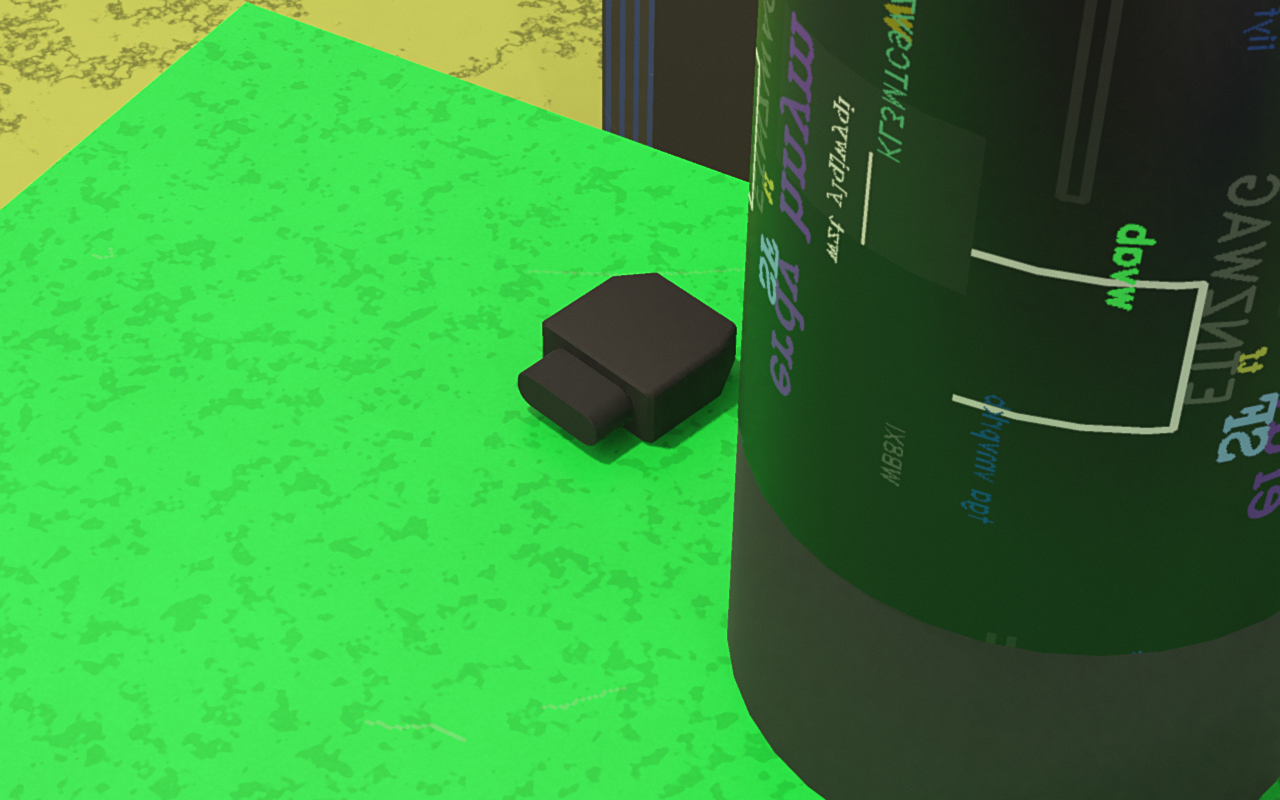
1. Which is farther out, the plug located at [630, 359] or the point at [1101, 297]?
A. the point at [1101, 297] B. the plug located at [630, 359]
B
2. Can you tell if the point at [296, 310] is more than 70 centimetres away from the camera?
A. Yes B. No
B
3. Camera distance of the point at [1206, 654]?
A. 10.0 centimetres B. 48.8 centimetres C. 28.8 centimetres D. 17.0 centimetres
C
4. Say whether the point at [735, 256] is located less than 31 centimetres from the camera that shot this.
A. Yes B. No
B
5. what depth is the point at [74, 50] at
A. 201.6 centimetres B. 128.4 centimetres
A
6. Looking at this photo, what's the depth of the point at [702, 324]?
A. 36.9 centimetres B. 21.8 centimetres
A
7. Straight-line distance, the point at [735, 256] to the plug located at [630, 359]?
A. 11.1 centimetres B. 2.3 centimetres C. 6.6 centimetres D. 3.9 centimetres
D
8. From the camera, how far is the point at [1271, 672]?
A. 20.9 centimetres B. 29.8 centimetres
B
